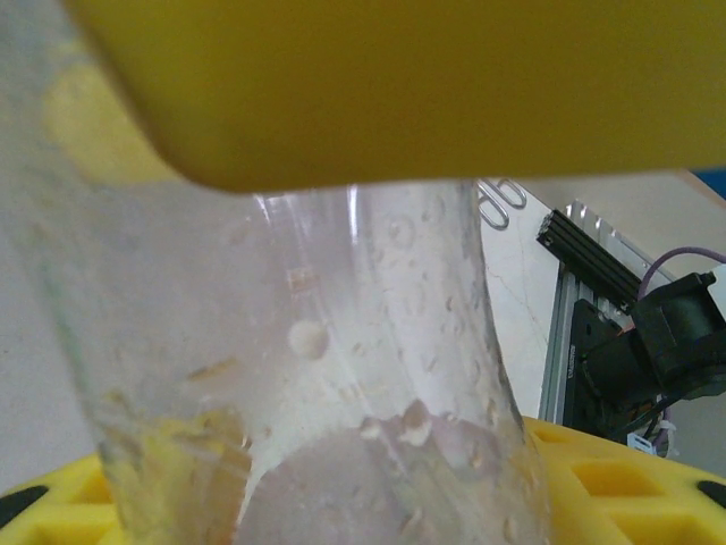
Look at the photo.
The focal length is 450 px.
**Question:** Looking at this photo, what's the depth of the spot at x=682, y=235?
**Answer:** Approximately 63.5 cm

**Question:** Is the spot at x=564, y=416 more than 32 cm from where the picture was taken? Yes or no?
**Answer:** Yes

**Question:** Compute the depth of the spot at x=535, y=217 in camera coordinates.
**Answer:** Approximately 57.7 cm

